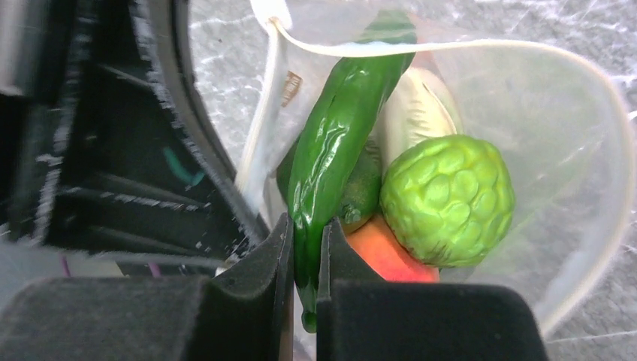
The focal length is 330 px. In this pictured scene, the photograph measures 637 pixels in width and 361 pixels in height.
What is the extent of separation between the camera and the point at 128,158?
0.353 feet

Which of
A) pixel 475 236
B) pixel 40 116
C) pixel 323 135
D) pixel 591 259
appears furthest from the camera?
pixel 591 259

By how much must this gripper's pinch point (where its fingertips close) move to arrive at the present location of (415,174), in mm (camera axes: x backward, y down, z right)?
(-25, -21, 55)

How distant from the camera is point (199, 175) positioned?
0.12 m

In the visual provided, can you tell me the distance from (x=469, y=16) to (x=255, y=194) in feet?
1.09

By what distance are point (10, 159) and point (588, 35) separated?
0.46m

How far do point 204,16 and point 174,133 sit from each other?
33.2cm

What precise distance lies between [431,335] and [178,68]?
104mm

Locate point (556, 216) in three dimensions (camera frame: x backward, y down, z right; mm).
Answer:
(-333, 38, 240)

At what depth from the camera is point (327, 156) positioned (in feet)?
0.43

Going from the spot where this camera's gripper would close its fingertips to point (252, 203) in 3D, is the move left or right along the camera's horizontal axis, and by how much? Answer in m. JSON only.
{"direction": "left", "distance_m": 0.024}

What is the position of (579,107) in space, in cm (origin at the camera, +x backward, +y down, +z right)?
(-33.5, -7.4, 26.5)

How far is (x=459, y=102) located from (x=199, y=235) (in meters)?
0.31

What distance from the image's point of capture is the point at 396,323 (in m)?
0.03

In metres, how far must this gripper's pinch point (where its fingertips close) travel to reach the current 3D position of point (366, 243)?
0.06

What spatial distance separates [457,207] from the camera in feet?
0.55

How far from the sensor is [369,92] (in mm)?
139

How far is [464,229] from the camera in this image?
168 mm

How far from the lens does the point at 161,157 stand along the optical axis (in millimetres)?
110

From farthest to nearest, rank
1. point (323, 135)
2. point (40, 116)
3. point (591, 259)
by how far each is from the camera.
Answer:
point (591, 259) → point (323, 135) → point (40, 116)

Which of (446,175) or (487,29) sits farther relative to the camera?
(487,29)

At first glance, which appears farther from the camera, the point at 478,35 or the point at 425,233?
the point at 478,35

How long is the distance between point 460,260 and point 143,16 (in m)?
0.17

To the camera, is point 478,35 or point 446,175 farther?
point 478,35

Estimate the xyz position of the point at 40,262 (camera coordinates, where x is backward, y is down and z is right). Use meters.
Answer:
(-0.383, 0.100, -0.337)

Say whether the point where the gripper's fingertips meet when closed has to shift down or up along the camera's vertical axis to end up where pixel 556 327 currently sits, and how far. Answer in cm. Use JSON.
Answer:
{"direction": "down", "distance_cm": 13.4}

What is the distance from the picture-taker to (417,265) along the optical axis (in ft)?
0.62
